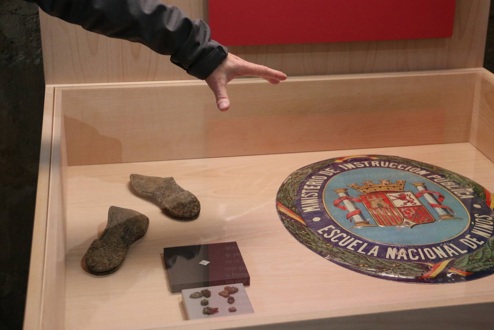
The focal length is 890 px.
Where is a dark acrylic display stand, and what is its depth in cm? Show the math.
Position in the image: (208, 273)
Endpoints: (167, 266), (246, 266)
Span in pixels = 246 - 167 = 79 px
Actual span: about 15.5 cm
Distance from the camera = focal length * actual span / span in pixels = 890 * 15.5 / 79 = 174.6 cm
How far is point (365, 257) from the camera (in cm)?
180.4
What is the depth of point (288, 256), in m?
1.817
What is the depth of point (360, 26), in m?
2.204
